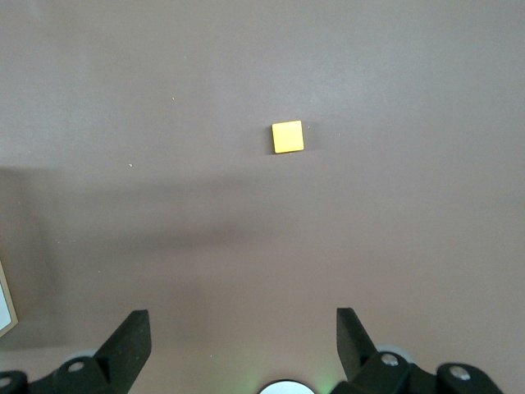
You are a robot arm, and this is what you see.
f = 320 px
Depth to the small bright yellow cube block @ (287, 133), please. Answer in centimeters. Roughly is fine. 56 centimeters
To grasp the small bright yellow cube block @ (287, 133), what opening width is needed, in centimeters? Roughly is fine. 5 centimeters
